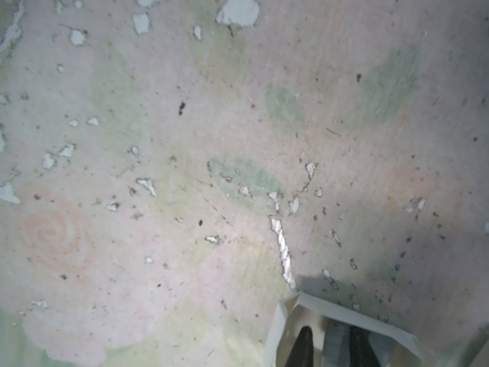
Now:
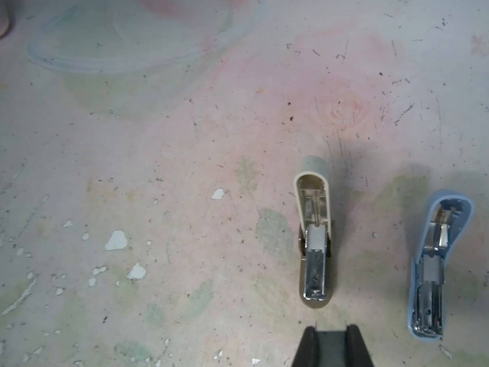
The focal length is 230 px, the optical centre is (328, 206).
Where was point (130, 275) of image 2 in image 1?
[223, 14]
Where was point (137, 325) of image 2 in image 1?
[247, 126]
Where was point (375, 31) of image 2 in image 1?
out of view
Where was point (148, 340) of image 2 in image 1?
[272, 159]
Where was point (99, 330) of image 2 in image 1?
[171, 126]
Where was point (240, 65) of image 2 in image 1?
out of view
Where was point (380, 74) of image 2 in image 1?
out of view
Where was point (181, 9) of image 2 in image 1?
out of view
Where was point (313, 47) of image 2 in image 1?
out of view
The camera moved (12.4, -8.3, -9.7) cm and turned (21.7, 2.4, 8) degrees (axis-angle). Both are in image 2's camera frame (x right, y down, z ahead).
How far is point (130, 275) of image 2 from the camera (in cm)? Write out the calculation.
Same point in image 1: (223, 14)
Lens distortion: small, but non-square pixels can throw off triangulation
Depth ≈ 20.3 cm
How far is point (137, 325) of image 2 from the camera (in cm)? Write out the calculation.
Same point in image 1: (247, 126)
Lens distortion: small, but non-square pixels can throw off triangulation
Depth ≈ 19.5 cm
